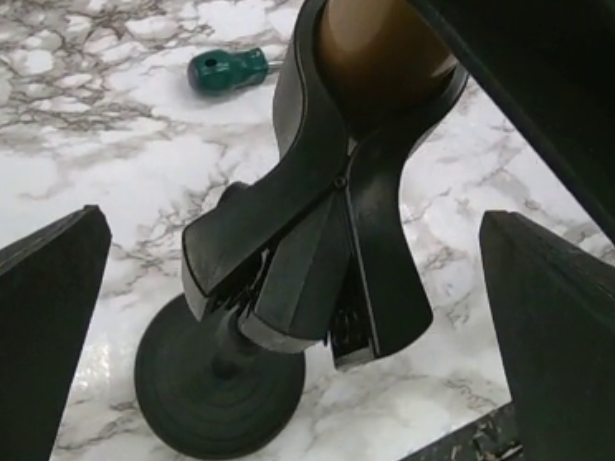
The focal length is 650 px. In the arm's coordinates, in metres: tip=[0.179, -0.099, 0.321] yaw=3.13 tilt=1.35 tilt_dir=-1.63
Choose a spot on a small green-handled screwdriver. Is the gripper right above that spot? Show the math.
Small green-handled screwdriver: pixel (215, 71)
Going straight down, the gripper lands at: (297, 228)
Gap right in the image ~ -0.016 m
Gap up in the image ~ 0.216 m
Image right, in the arm's axes = (cos(yaw), sin(yaw)) = (cos(3.13), sin(3.13)) = (-1.000, 0.012)
Image up, in the arm's axes = (-sin(yaw), cos(yaw)) = (-0.012, -1.000)
Move = gap right * image right + gap up * image up = -0.016 * (-1.000, 0.012) + 0.216 * (-0.012, -1.000) = (0.013, -0.216) m
Target = tip + move = (0.179, -0.099) + (0.013, -0.216) = (0.192, -0.315) m
Length of the move = sqrt(0.013**2 + (-0.216)**2) = 0.216 m
Lined up (within 0.02 m)? 0.216 >= 0.02, so no
